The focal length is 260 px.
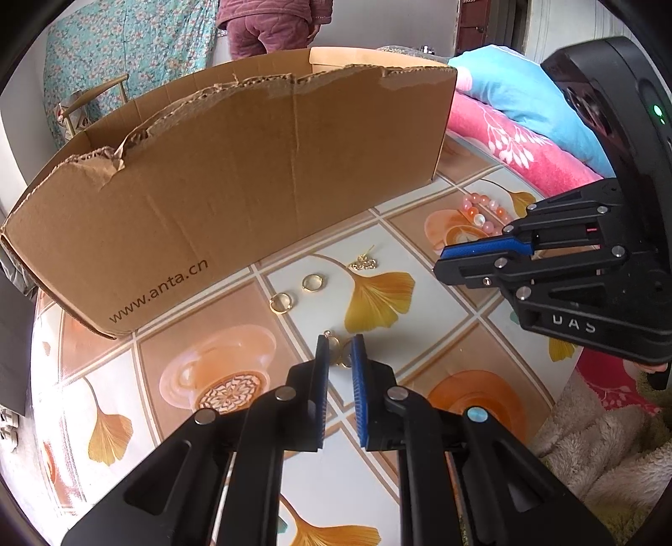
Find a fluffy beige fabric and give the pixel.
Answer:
(604, 454)

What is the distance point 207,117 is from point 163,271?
0.085 m

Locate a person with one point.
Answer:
(268,24)

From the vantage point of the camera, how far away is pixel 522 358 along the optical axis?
0.120 metres

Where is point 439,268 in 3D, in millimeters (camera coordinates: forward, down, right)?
(142, -8, 60)

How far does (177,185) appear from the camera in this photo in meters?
0.093

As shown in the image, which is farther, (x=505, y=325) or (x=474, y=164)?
(x=474, y=164)

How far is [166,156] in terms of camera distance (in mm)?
80

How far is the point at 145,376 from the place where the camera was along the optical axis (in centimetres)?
11.5

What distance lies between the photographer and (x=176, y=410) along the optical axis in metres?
0.106

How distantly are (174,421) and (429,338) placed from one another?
0.478ft

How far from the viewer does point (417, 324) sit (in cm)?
13.7

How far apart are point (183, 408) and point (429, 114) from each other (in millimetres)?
242

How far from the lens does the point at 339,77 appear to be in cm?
9.6

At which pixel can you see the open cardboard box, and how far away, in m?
(235, 176), 0.109 m

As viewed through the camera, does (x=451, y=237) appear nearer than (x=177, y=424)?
No

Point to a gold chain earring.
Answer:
(365,262)

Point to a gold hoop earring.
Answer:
[336, 349]

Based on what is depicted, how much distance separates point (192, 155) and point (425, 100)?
0.148m

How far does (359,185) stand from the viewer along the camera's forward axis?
0.167 m

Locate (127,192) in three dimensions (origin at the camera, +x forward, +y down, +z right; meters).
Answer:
(0.078, -0.038, -0.088)

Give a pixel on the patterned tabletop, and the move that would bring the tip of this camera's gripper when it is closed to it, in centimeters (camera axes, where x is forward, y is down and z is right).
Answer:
[441, 311], offset (1.1, -1.8, 6.2)
